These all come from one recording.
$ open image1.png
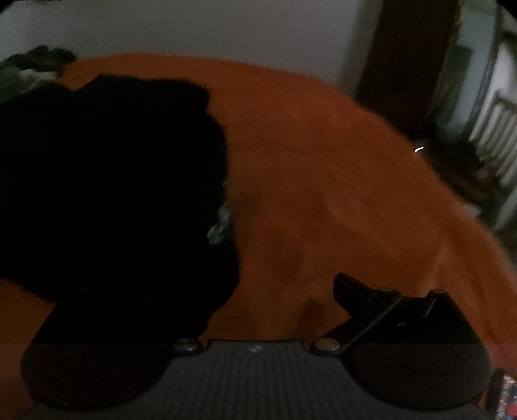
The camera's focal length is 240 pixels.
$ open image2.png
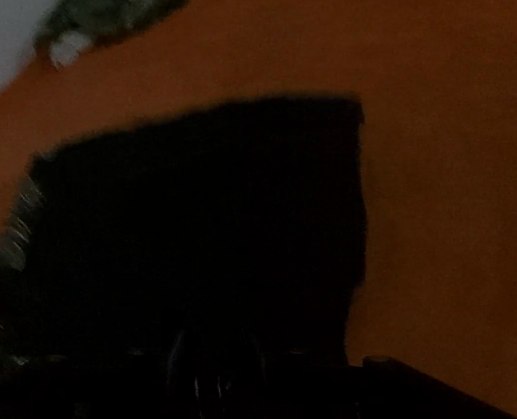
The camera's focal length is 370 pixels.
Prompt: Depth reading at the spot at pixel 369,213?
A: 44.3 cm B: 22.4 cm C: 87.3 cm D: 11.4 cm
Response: B

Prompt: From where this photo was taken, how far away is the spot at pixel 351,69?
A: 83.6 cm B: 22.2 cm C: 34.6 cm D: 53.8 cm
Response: C

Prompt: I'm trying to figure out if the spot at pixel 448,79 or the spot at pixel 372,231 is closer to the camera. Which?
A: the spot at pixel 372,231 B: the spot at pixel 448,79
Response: A

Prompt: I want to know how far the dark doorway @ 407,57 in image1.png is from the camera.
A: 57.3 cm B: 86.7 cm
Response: B

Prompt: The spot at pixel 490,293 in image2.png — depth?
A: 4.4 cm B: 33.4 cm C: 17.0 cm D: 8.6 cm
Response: C

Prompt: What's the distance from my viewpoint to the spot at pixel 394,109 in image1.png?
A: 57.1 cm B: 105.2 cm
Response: B

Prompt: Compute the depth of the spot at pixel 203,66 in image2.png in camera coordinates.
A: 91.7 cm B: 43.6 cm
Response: B

